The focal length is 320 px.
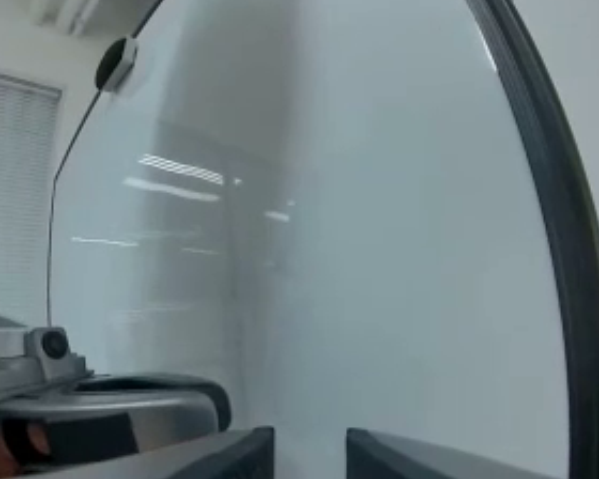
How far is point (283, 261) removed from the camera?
0.683 ft

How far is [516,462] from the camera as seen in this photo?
0.104 m

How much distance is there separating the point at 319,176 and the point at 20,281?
149.0cm

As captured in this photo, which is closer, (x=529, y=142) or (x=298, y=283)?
(x=529, y=142)

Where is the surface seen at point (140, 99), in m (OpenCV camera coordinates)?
(-0.234, -0.210, 0.437)

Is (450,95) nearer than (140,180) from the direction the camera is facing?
Yes

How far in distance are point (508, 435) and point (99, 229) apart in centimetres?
58.8

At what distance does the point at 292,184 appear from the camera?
211 mm

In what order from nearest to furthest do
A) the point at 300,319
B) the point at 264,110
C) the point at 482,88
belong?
the point at 482,88 < the point at 300,319 < the point at 264,110

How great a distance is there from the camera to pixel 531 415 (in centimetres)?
10.4

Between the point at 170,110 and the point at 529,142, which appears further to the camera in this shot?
the point at 170,110

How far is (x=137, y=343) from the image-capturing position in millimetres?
353

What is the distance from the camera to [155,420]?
11.0 cm

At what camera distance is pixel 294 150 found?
0.701ft

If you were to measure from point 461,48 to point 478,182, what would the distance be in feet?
0.240

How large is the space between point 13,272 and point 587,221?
1.629m

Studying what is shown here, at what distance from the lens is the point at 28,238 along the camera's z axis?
3.804 ft

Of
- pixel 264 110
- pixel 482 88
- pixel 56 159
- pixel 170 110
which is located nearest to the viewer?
pixel 482 88

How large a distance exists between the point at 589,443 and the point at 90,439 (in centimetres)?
19.9

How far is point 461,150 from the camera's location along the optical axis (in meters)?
0.141

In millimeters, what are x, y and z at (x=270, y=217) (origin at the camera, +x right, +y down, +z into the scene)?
(-20, -16, 221)

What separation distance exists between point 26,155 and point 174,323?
1.506 metres

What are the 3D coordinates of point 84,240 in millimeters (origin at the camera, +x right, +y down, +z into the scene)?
(-422, -4, 573)
